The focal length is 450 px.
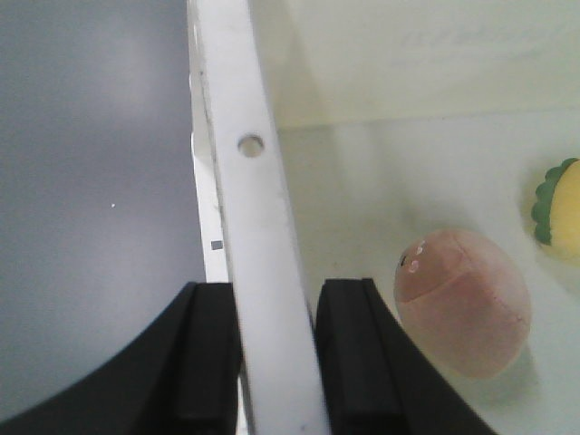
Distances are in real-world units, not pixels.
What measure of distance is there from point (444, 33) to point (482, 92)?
9.7cm

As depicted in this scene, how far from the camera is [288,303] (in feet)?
0.299

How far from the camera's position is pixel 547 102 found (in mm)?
370

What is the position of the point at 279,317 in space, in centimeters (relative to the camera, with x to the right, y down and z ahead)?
(0.0, 2.4, 9.0)

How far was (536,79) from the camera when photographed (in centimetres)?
33.4

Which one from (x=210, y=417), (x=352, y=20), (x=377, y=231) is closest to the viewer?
(x=210, y=417)

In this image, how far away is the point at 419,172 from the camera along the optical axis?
351 millimetres

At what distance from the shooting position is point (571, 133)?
0.376 meters

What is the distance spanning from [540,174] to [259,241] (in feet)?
1.122

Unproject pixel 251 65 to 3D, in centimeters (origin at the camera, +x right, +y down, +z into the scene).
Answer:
(-0.7, -3.2, 10.9)

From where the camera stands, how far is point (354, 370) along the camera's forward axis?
0.253ft

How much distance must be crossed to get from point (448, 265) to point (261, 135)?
7.24 inches

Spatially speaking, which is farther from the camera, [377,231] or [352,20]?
[377,231]

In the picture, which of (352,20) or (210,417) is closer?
(210,417)

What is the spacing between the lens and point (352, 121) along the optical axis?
36.0 centimetres

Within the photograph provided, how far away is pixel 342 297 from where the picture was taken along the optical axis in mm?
97

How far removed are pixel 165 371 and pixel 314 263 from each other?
246 millimetres
